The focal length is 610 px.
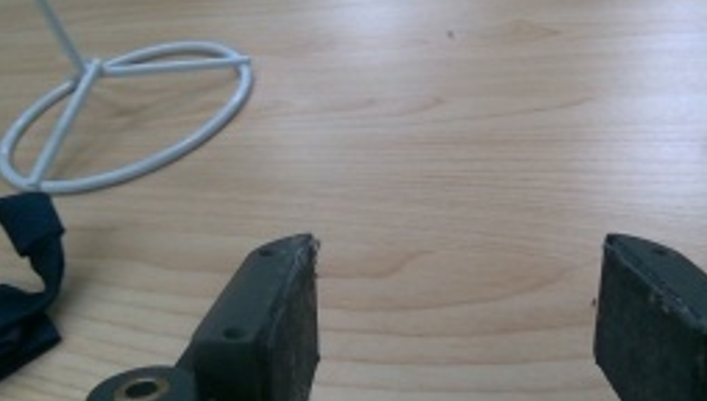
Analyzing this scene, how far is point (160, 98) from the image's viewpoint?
347 millimetres

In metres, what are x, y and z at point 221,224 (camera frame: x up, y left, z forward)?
(-0.010, 0.052, 0.248)

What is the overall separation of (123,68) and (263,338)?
0.328 meters

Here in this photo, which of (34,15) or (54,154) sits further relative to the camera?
(34,15)

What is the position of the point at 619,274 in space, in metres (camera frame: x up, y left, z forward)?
(-0.011, -0.042, 0.091)

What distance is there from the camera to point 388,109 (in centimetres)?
28.1

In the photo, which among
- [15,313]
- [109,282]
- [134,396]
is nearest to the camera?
[134,396]

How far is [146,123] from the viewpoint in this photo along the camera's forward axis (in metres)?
0.328

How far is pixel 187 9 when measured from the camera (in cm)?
44.3

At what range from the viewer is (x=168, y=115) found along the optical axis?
1.079 ft

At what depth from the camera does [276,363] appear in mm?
75

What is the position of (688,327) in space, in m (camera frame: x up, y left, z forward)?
(-0.015, -0.041, 0.070)

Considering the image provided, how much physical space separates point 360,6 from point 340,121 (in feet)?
0.412

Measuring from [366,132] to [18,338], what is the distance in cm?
15.4

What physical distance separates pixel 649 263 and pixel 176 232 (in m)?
0.200

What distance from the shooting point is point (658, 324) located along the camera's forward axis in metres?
0.078

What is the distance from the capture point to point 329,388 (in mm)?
175

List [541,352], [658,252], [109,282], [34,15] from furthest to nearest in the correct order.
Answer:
[34,15]
[109,282]
[541,352]
[658,252]

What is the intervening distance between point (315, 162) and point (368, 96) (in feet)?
0.169

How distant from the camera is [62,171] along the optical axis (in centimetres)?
31.2

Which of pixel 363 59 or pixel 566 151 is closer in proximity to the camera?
pixel 566 151

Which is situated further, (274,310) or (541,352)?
(541,352)

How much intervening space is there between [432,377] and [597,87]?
0.155 meters
